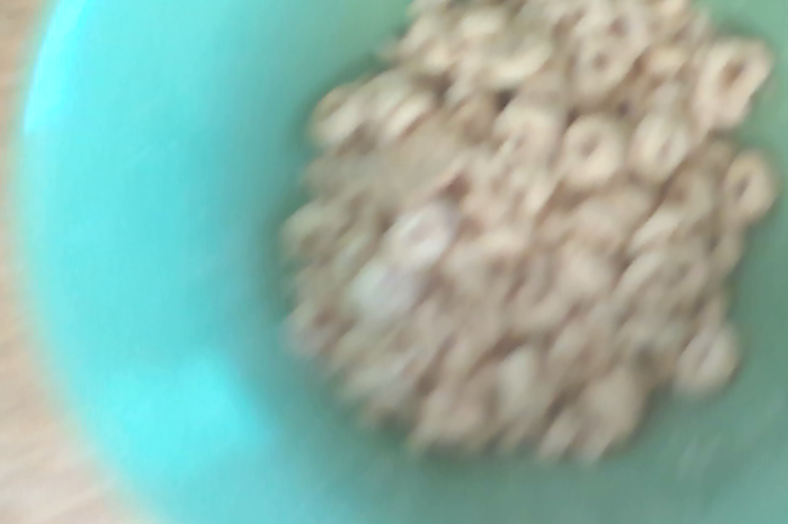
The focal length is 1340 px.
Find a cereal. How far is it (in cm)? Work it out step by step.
Position in the image: (513, 245)
Edge pixels: (307, 173), (744, 233)
Size in pixels = sqrt((744 - 307)**2 + (233 - 173)**2) = 441 px
Real size ~ 9.0 cm
Depth = focal length * real size / size in pixels = 1340 * 9.0 / 441 = 27.3 cm
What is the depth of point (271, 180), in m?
0.271
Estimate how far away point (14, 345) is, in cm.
28.8
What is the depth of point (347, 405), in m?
0.264
